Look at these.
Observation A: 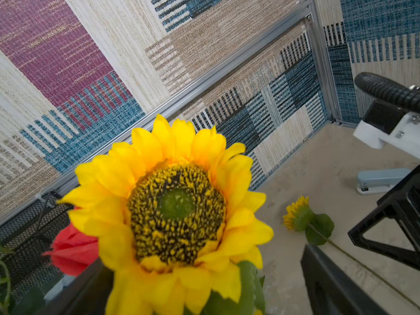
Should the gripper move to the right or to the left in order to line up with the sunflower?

right

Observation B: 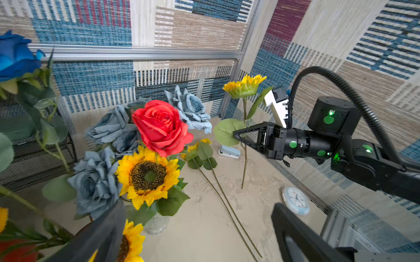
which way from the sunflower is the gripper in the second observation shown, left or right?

right

